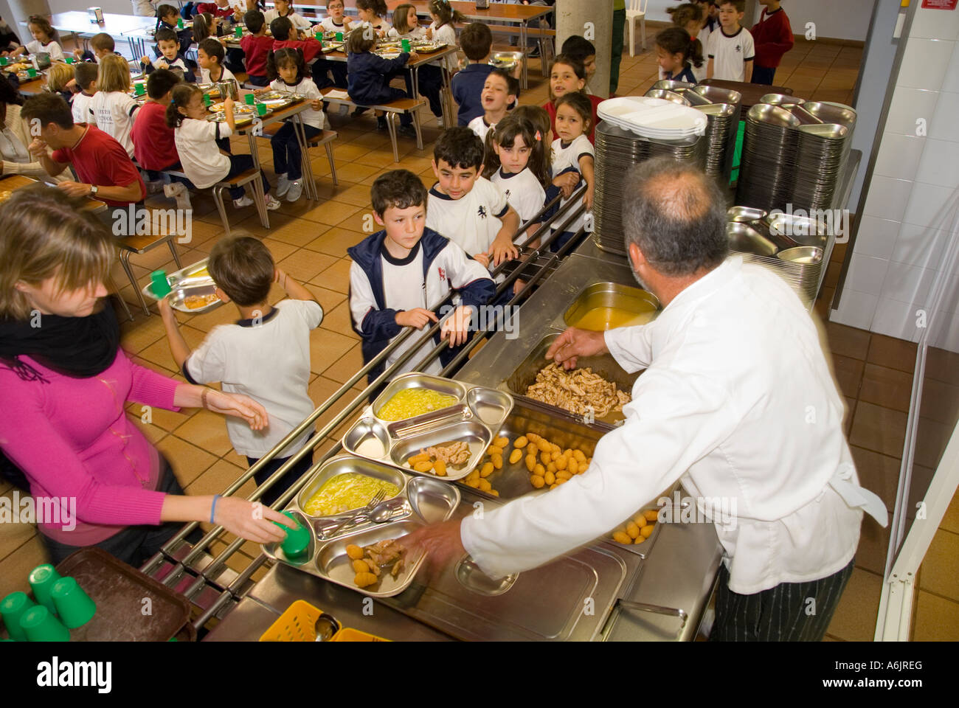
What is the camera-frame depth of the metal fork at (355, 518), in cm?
181.5
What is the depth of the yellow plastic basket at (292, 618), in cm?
148.2
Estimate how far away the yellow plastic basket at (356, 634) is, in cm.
147.2
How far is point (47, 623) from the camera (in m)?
1.323
